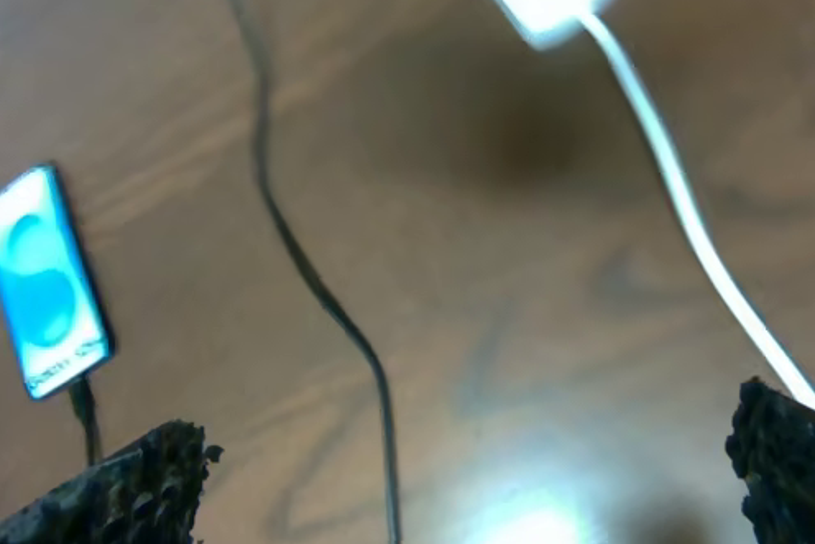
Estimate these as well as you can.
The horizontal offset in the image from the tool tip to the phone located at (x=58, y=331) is 0.266 meters left.
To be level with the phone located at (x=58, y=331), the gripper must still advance 0.233 meters.
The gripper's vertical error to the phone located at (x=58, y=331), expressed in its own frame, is 0.126 meters down.
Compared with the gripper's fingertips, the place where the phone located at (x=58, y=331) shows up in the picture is higher.
